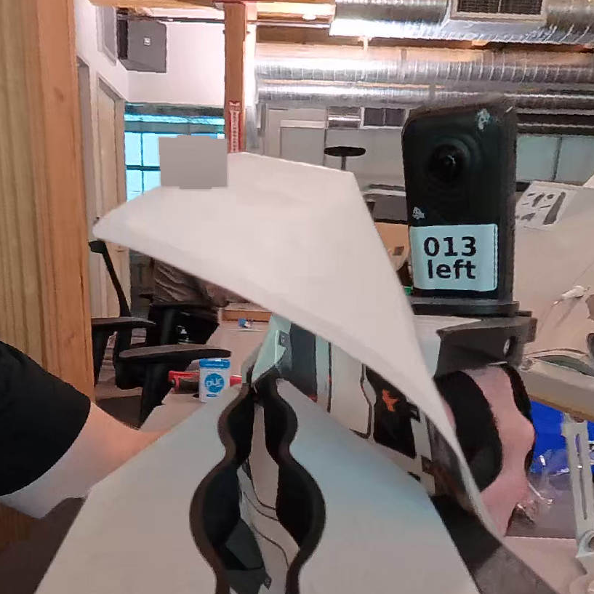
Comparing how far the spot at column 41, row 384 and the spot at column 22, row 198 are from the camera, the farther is the spot at column 22, row 198.
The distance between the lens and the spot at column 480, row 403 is 0.202m.
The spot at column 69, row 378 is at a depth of 0.887m.
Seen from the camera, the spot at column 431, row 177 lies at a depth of 0.276m.
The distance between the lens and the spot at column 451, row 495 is 0.096m.
